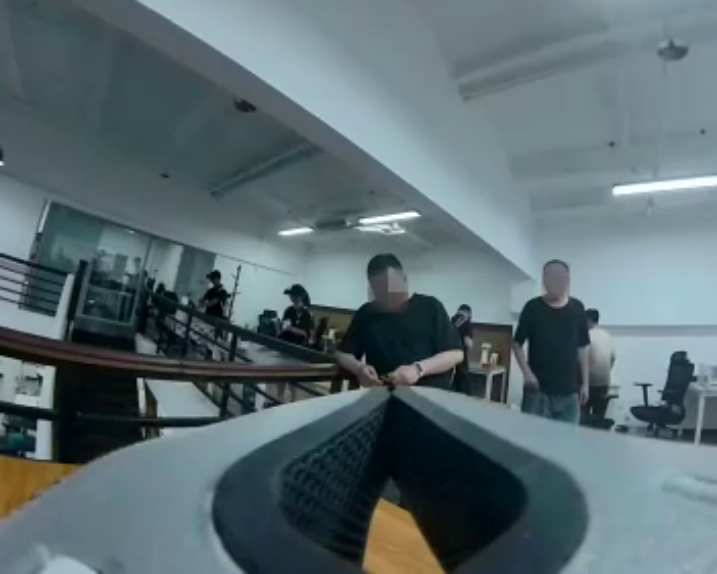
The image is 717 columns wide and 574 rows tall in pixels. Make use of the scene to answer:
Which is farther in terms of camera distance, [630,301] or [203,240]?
[203,240]

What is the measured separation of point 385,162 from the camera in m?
1.75

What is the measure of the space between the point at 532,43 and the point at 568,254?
325.0 cm

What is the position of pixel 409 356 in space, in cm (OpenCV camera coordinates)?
(23.6, 33.2, 143.9)

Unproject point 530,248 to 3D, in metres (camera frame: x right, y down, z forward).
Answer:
(2.578, -0.538, 4.170)

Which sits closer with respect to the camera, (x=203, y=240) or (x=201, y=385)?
(x=201, y=385)

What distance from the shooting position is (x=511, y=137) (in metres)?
3.09

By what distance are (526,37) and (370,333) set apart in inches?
105.17

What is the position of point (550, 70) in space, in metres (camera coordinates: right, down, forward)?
(1.608, -1.811, 1.897)

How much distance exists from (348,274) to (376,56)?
5210 mm

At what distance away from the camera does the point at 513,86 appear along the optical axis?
2.14 meters

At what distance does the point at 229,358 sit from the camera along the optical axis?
9.093 feet

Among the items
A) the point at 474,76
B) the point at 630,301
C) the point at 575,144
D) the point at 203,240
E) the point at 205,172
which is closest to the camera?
the point at 474,76

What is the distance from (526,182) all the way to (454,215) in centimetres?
204.0

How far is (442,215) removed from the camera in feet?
7.91

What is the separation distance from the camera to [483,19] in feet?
5.83

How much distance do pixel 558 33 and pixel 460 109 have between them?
1120 mm

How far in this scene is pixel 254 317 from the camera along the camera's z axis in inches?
279.28

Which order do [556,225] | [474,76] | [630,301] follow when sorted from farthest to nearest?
1. [556,225]
2. [630,301]
3. [474,76]

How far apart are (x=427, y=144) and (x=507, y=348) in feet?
12.27

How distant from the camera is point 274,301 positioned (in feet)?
23.92

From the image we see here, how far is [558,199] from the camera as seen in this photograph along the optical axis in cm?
391.9
